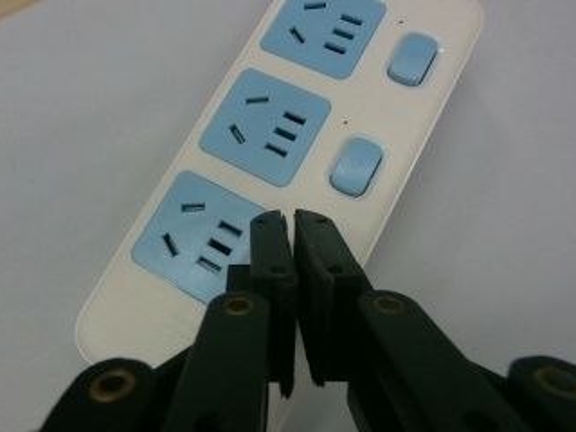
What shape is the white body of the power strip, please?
It is a long rectangle with rounded corners.
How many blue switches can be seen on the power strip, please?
Two switches
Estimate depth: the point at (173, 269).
11.8 cm
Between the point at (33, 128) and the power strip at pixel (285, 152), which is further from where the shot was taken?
The point at (33, 128)
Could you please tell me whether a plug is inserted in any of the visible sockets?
No, all of the visible sockets are empty.
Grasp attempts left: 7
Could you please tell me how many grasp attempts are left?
There are 7 grasp attempts left.
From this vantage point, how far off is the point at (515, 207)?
14.7 cm
